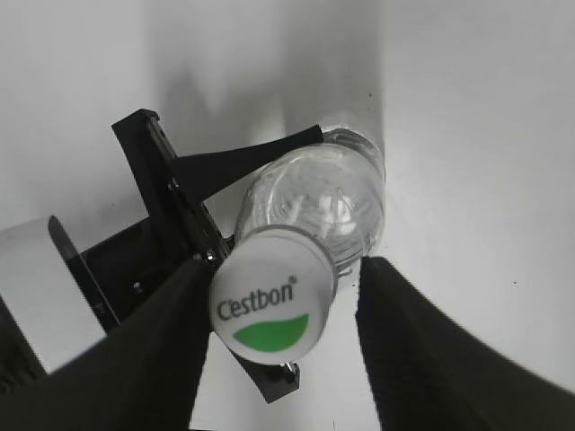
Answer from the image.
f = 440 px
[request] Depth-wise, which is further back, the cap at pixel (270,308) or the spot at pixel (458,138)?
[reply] That's the spot at pixel (458,138).
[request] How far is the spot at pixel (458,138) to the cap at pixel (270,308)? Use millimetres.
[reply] Estimated: 183 mm.
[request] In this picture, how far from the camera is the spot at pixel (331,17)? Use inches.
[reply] Somewhere near 9.9 in.
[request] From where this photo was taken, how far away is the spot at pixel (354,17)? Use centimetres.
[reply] I'd estimate 24.8 cm.
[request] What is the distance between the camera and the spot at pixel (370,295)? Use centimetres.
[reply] Approximately 10.6 cm.
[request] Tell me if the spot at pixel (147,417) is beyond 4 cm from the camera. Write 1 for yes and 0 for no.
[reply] 1
